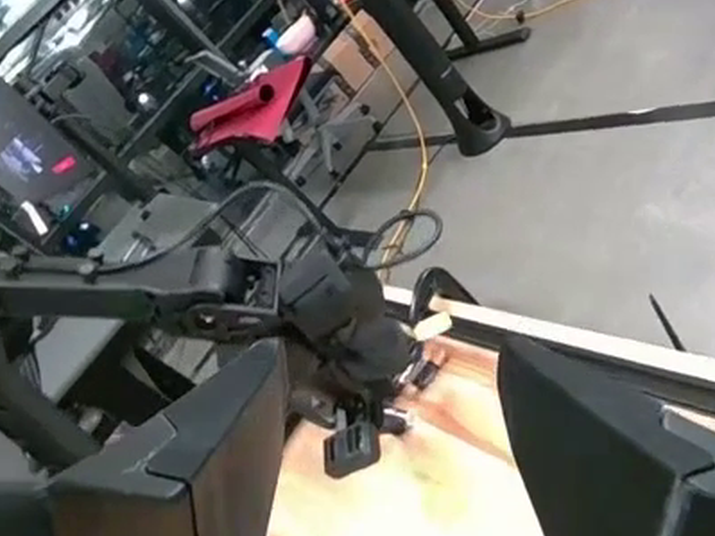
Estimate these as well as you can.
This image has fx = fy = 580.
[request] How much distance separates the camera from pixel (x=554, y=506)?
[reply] That's 85 millimeters.
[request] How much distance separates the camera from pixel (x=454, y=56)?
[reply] That's 3393 millimeters.
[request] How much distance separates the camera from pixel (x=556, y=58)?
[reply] That's 2641 millimeters.
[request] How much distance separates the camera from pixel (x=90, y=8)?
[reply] That's 3237 millimeters.
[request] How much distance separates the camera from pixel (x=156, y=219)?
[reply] That's 1258 millimeters.
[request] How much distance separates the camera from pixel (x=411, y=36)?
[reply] That's 2301 millimeters.
